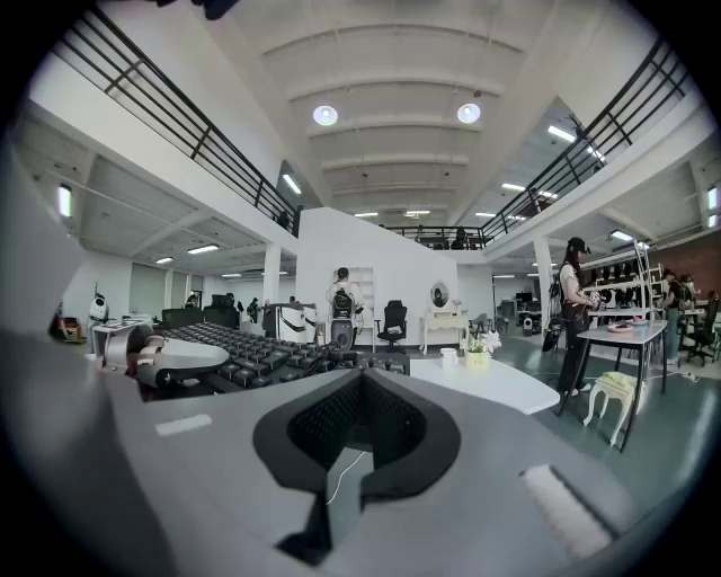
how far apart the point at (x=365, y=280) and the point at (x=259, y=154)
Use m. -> 3.71 meters
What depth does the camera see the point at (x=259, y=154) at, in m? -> 2.80 meters
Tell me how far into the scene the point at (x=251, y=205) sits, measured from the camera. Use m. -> 2.61 meters
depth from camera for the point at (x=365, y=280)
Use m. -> 3.88 meters
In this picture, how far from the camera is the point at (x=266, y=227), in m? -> 3.06 meters
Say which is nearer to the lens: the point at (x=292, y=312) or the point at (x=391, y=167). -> the point at (x=292, y=312)
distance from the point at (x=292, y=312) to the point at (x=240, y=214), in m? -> 1.92 meters
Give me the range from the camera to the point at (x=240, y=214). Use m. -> 2.40 meters
